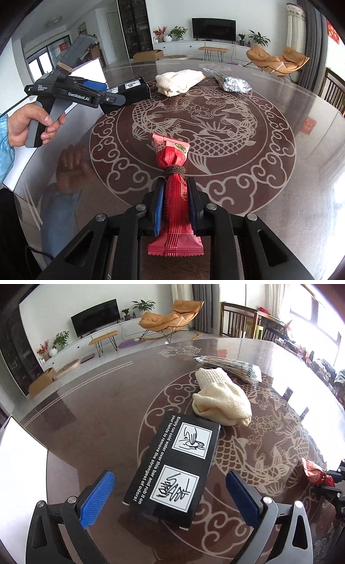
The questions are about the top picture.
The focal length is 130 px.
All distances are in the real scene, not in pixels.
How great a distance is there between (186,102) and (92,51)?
4.47 metres

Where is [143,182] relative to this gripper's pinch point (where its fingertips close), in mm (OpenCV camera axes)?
(-35, 0, 10)

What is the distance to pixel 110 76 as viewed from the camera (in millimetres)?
431

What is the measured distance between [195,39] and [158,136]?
305.1 centimetres

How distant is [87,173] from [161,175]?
106 mm

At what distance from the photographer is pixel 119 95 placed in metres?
0.20

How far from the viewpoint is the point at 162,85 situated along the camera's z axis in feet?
0.72

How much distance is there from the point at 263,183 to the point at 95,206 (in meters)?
0.19

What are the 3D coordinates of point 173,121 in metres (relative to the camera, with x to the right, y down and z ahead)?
(-0.002, -0.041, 0.199)

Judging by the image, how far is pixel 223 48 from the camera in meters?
1.71

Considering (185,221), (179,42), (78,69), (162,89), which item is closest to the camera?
(185,221)

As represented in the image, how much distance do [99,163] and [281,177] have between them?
0.24 meters

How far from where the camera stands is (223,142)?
0.16 metres

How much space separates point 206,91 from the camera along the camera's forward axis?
0.25m

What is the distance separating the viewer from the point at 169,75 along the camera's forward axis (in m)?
0.23

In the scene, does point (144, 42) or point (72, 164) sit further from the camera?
point (144, 42)

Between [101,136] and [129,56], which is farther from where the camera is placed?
[129,56]

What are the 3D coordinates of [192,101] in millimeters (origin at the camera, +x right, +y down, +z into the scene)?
(33, -85, 230)

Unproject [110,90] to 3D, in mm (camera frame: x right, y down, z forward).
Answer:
(-131, -117, 232)

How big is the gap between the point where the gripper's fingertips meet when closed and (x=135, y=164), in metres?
0.06

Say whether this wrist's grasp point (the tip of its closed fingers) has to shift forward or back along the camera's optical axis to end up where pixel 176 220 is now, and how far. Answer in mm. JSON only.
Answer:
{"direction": "back", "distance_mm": 51}

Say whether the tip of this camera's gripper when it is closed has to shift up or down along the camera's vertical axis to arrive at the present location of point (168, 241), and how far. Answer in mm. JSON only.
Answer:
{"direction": "down", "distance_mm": 22}

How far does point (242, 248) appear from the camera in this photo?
0.165 ft

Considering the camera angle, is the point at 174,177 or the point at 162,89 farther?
the point at 162,89

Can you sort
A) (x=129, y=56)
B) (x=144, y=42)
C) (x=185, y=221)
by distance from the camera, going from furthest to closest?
(x=129, y=56), (x=144, y=42), (x=185, y=221)

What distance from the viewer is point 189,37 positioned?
2.09 meters

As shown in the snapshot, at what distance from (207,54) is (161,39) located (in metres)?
1.19
